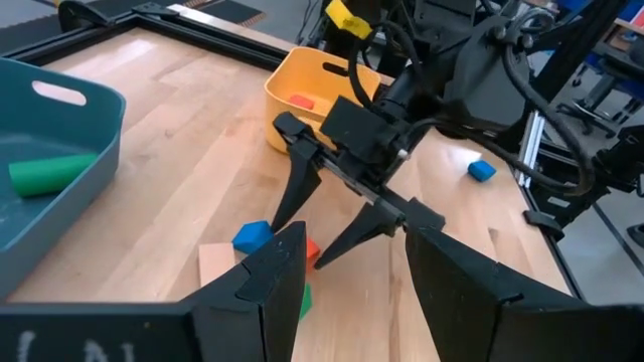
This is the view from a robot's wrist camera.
<question>For this photo, is pixel (150, 299) or pixel (475, 186) closer to the camera?</question>
<answer>pixel (150, 299)</answer>
<question>Checking: how far is pixel (144, 165) from my camera right now? Round it. Spell it out.</question>
<answer>thirty-four centimetres</answer>
<question>Less than 10 centimetres from the camera: is that where pixel (96, 276) is? Reply YES or NO.</question>
<answer>NO</answer>
<question>i need the depth for pixel (60, 29)
Round it. Spell it out.</question>
<answer>fifty centimetres</answer>
<question>Identify whichever of pixel (433, 226) and pixel (475, 205) lies farther from the camera.</question>
<answer>pixel (475, 205)</answer>
<question>How far apart are pixel (475, 205) and pixel (144, 165) in real space, point to point? Round it. Spell it out.</question>
<answer>forty-two centimetres</answer>
<question>In the actual world, pixel (60, 29) is how far from pixel (150, 299)? Round it. Spell it out.</question>
<answer>fifty centimetres</answer>
